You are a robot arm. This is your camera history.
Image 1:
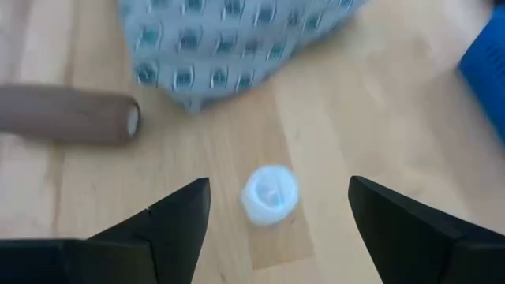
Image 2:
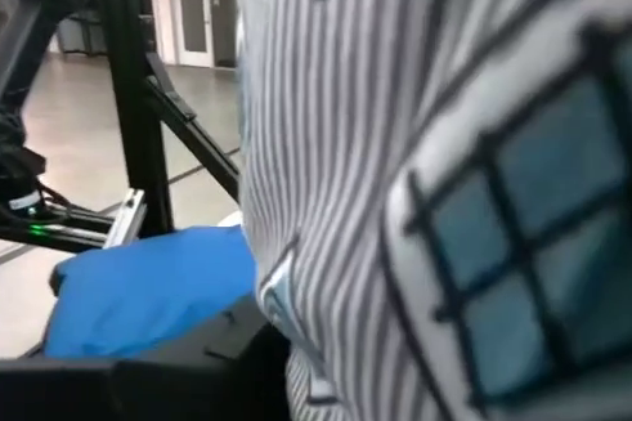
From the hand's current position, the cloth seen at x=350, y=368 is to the left.
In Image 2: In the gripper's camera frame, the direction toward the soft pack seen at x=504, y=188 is up.
